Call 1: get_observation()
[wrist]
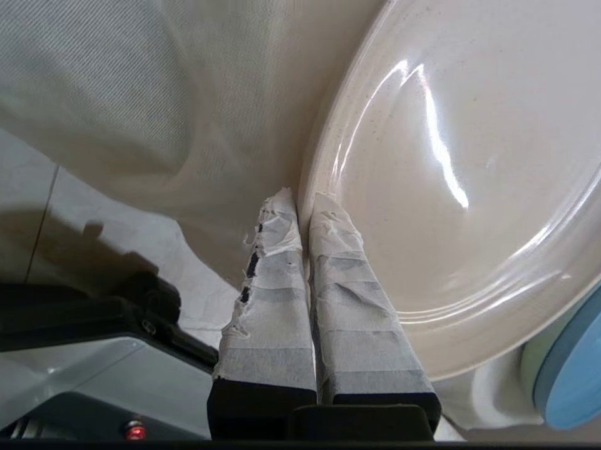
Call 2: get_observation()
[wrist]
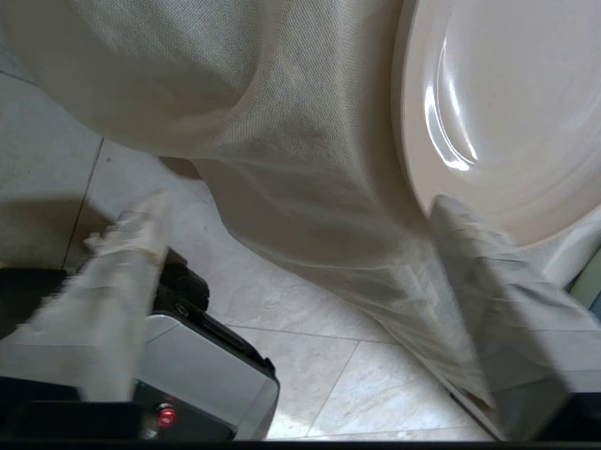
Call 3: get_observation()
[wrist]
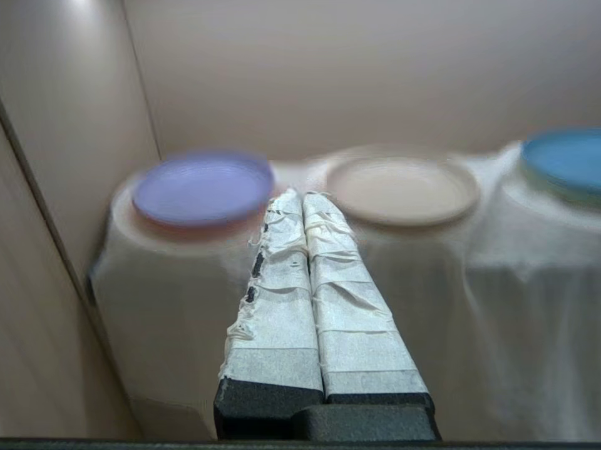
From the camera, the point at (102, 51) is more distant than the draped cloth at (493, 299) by eight centimetres.
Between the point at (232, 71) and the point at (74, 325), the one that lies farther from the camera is the point at (232, 71).
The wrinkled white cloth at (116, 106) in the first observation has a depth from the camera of thirteen centimetres.
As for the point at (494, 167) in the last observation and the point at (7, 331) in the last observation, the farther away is the point at (494, 167) in the last observation.
